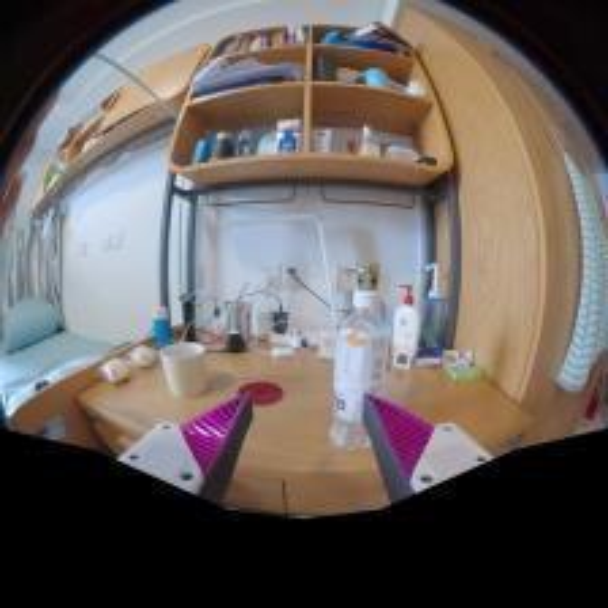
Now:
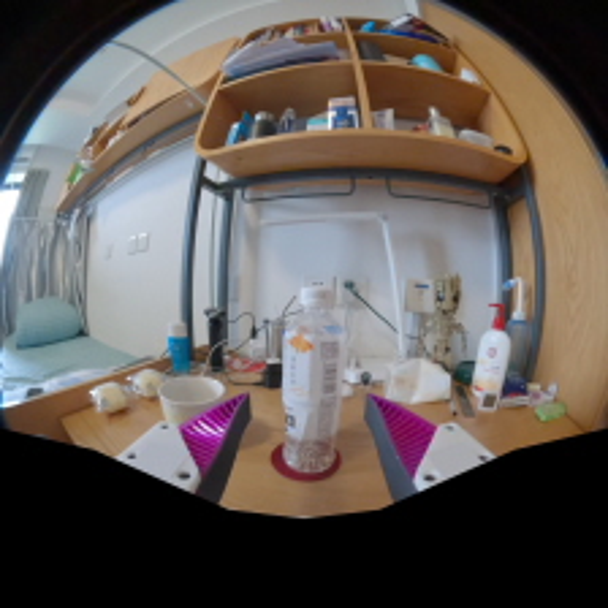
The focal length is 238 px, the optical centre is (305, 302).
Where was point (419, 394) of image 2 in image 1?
hidden
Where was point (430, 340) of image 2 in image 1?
hidden
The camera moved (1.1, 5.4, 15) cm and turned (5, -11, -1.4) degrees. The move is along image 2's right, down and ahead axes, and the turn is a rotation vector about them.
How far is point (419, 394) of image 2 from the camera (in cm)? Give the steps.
In image 1: hidden, so can't triangulate
Estimated depth: about 40.1 cm
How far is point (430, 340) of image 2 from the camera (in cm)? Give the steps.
In image 1: hidden, so can't triangulate
Estimated depth: about 51.2 cm
